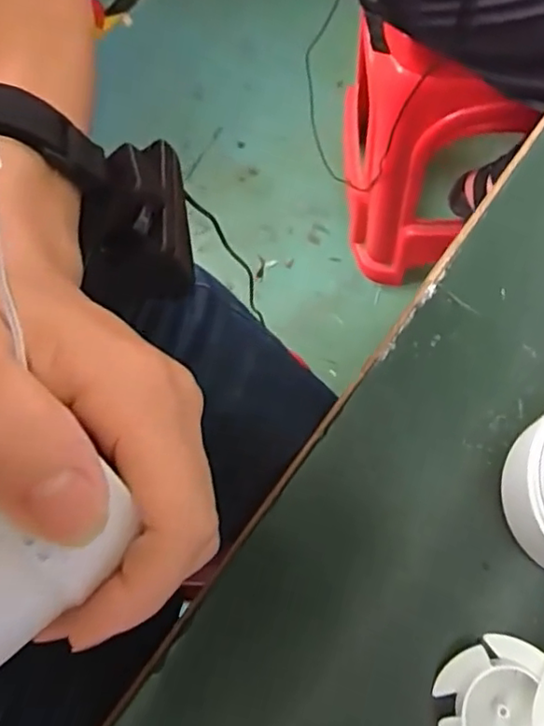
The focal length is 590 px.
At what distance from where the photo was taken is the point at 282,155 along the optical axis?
44.24 inches

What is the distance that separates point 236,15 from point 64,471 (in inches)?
51.58

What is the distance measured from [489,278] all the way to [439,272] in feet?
0.07

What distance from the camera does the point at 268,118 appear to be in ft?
3.74

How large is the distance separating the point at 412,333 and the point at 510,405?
0.05m

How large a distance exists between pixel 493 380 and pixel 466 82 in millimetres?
537

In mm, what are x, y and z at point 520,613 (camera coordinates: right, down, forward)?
(85, 84, 186)

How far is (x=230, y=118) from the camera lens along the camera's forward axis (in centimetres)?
114.8

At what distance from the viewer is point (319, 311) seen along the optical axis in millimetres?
1017

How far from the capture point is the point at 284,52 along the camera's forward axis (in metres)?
1.18

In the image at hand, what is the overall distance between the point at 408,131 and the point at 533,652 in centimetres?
65.4

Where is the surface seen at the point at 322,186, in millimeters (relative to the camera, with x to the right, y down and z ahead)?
(109, -328, 1092)

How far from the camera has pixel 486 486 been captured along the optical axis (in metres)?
0.20

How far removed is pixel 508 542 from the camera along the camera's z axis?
0.19 m

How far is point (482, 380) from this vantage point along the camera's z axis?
211mm

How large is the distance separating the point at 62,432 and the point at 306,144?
107.5cm

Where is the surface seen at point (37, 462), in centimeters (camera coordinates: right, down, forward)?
(-4.7, 2.1, 13.7)

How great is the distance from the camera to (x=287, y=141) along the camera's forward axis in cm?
112.7
